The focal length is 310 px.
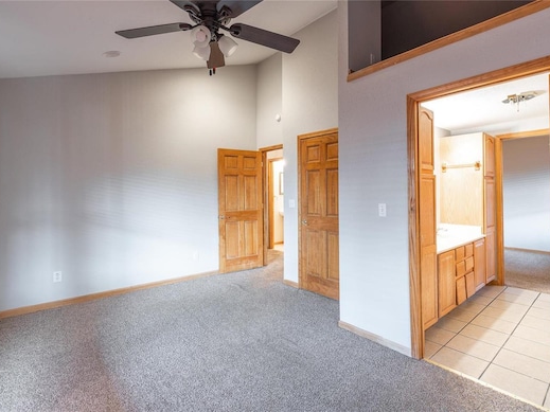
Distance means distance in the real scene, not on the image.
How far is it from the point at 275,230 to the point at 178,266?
3.18 m

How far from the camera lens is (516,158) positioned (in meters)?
6.53

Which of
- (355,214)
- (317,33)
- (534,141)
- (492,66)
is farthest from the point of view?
(534,141)

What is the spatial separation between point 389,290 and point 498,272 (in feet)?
8.44

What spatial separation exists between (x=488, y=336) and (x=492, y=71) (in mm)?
2191

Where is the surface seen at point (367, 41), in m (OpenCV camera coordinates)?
(0.86, -1.54, 2.91)

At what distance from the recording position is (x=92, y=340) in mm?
2659

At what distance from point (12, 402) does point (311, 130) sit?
3.59m

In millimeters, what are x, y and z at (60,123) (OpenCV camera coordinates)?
(-2422, -934, 3462)

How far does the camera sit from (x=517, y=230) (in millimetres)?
6541

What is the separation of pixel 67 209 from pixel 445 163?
4906mm

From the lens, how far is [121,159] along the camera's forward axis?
3.88 metres

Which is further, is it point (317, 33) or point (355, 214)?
point (317, 33)

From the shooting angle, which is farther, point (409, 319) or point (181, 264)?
point (181, 264)

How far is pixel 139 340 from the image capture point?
8.67 feet

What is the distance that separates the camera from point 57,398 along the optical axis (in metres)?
1.90

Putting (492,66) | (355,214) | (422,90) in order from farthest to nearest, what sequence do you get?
(355,214)
(422,90)
(492,66)

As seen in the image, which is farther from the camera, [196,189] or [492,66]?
[196,189]

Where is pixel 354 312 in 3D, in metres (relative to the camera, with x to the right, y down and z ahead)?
(0.71, 0.95, 2.75)

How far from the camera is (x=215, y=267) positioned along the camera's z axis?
4714mm

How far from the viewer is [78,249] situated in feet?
11.8

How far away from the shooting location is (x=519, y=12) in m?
1.77

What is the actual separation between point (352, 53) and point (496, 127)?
285cm
